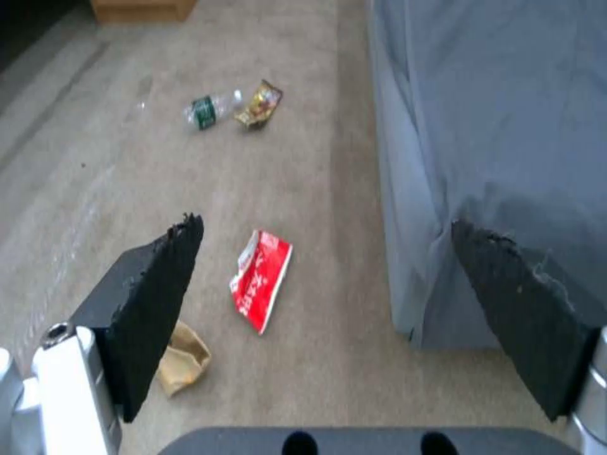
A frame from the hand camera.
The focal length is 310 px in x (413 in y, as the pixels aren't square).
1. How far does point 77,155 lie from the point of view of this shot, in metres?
0.899 metres.
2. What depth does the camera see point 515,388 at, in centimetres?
51.8 centimetres.
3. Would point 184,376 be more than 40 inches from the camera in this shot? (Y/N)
N.
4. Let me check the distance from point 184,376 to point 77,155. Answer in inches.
27.4 inches.
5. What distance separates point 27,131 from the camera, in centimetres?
97.7 centimetres.
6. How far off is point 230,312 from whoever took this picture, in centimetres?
61.3 centimetres.
